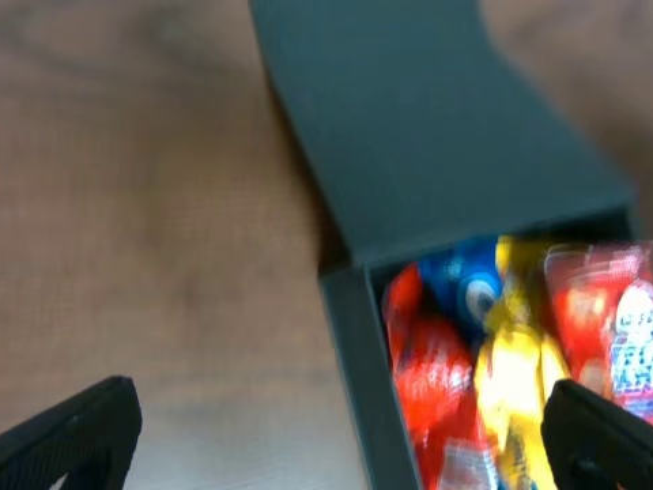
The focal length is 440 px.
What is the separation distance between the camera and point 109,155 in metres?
0.280

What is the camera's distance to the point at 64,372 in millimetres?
254

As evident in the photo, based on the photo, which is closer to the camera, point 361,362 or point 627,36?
point 361,362

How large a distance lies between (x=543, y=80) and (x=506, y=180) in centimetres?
17.4

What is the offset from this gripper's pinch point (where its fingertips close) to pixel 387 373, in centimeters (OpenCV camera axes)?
(2.9, 3.2, 12.9)

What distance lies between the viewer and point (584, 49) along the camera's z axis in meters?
0.409

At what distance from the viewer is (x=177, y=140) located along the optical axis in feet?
0.961

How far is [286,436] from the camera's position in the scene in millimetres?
280

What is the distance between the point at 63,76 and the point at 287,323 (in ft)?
0.693

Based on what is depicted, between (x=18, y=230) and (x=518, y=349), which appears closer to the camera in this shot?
(x=518, y=349)

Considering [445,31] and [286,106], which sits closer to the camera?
[286,106]

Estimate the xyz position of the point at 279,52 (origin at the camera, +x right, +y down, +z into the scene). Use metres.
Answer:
(-0.034, -0.141, 0.323)

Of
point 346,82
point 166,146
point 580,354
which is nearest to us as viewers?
point 580,354

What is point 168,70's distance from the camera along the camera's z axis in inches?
11.78

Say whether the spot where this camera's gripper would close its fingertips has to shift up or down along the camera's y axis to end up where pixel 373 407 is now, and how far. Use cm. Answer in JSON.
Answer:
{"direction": "down", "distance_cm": 6.0}

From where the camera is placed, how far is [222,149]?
30.0 cm

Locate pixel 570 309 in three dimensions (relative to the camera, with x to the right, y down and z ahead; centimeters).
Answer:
(14.4, 3.8, 25.5)

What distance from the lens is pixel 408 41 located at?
0.354 m

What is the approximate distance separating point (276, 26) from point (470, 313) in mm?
245

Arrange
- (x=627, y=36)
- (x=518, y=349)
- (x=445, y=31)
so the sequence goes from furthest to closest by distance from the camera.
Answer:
(x=627, y=36), (x=445, y=31), (x=518, y=349)

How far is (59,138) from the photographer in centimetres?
27.4

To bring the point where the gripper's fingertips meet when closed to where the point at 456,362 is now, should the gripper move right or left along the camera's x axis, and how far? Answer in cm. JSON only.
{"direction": "right", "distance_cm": 6.8}

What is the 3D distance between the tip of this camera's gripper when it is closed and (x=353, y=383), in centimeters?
19.7

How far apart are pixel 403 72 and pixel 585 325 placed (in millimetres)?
215

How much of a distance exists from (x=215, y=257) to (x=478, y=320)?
16.7 centimetres

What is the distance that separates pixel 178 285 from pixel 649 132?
44.8cm

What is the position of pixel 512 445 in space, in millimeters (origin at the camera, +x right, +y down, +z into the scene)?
(96, 104, 224)
